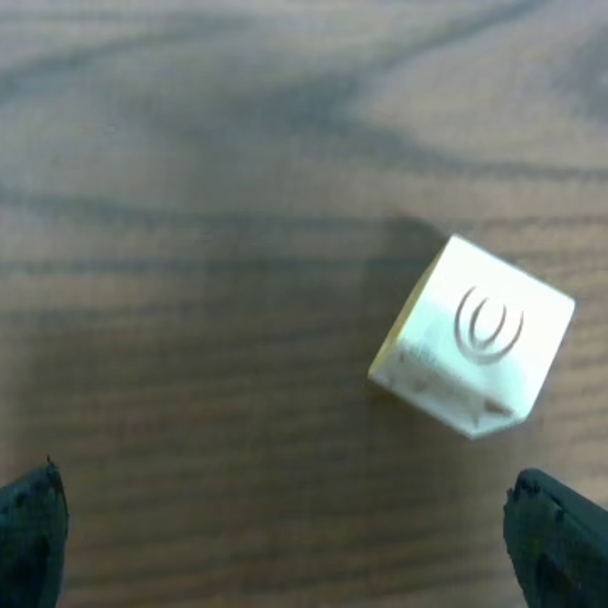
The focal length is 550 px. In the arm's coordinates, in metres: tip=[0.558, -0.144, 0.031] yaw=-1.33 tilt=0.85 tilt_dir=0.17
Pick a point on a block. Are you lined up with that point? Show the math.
Block: pixel (470, 348)
Where the gripper would land if lowered vertically: (270, 506)
Gap right in the picture ≈ 0.039 m
Gap up in the picture ≈ 0.030 m
Picture right, in the arm's axes = (cos(yaw), sin(yaw)) = (cos(-1.33), sin(-1.33)) = (0.238, -0.971)
Picture up, in the arm's axes = (-sin(yaw), cos(yaw)) = (0.971, 0.238)
Move = gap right × picture right + gap up × picture up = 0.039 × (0.238, -0.971) + 0.030 × (0.971, 0.238) = (0.038, -0.031) m
Goal = tip + move = (0.558, -0.144) + (0.038, -0.031) = (0.596, -0.175) m
Length of the move = √(0.038² + (-0.031)²) = 0.049 m
Lined up (within 0.02 m)? 0.049 ≥ 0.02, so no
